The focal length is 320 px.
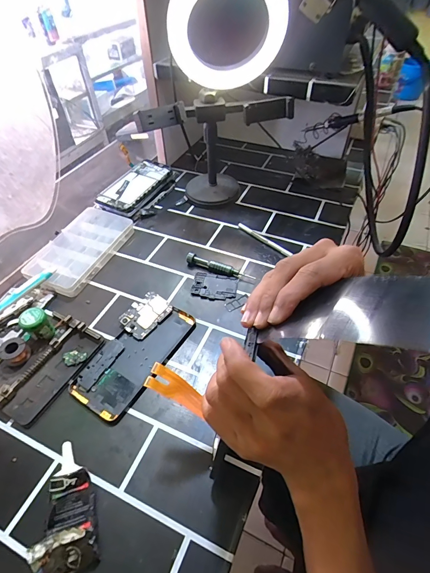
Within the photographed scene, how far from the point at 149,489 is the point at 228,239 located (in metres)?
0.381

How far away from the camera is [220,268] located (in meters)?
0.498

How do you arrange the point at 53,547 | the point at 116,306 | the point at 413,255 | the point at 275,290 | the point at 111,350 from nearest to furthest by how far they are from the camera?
the point at 275,290 → the point at 53,547 → the point at 111,350 → the point at 116,306 → the point at 413,255

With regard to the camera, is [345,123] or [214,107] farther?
[345,123]

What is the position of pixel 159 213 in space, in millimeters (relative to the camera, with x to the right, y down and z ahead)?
(-104, -139, 615)

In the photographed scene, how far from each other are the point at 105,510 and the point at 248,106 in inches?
21.44

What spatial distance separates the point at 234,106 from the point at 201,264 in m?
0.266

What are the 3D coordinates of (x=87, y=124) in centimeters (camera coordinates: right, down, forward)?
(-69.8, -89.0, 178.2)

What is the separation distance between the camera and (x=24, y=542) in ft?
0.937

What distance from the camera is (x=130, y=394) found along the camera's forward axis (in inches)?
14.75

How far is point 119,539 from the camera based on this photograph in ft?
0.939

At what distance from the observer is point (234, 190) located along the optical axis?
0.635m

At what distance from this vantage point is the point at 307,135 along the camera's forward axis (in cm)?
68.8

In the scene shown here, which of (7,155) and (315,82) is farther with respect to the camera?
(315,82)

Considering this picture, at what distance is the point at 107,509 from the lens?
0.985 feet

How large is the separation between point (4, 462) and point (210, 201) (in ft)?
1.602

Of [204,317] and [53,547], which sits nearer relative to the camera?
[53,547]

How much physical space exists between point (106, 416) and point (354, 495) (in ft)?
0.827

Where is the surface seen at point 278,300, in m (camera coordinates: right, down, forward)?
(0.044, 0.010, 0.224)

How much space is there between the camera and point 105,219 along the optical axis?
57.0cm

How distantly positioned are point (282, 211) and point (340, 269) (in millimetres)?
391

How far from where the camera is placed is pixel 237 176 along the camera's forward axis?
678 mm

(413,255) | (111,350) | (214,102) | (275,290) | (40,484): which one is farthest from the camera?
(413,255)
